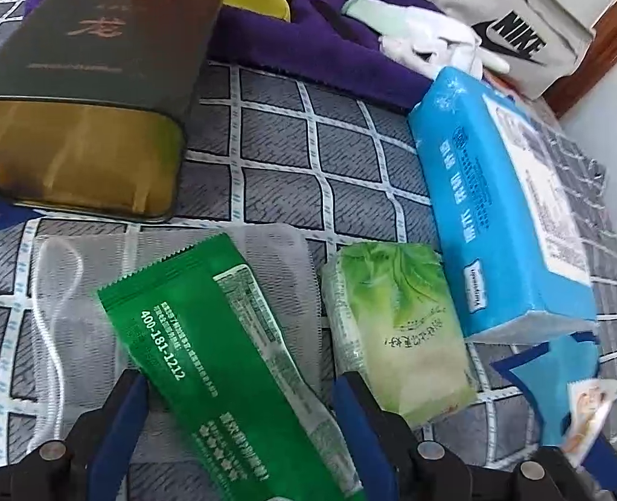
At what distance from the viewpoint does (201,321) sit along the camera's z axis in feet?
0.395

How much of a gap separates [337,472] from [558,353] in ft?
0.646

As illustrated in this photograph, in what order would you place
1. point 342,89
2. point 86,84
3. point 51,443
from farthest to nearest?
point 342,89 → point 86,84 → point 51,443

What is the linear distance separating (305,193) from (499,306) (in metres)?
0.106

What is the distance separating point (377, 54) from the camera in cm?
20.8

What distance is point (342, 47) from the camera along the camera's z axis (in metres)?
0.199

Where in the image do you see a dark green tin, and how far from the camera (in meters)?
(91, 87), 0.085 meters

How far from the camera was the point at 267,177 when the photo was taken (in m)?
0.174

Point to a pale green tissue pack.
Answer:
(405, 335)

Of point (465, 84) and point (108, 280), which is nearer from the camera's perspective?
point (108, 280)

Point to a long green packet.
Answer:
(200, 323)

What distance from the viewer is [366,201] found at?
192 millimetres

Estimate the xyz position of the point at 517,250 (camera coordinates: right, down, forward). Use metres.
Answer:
(0.095, -0.002, 0.149)

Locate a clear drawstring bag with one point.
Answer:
(67, 287)

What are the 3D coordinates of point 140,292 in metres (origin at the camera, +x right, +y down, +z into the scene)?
(-0.057, 0.014, 0.117)

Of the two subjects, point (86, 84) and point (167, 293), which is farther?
point (167, 293)

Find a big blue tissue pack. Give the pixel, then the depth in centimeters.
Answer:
[501,208], 16.0 centimeters

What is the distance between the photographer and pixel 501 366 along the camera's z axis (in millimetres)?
187

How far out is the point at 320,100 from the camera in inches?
8.59

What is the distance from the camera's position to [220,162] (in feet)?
0.553

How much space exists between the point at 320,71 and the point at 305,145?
2.31 inches

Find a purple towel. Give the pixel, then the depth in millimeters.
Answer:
(308, 33), 191 millimeters

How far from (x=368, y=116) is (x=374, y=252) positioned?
0.118m
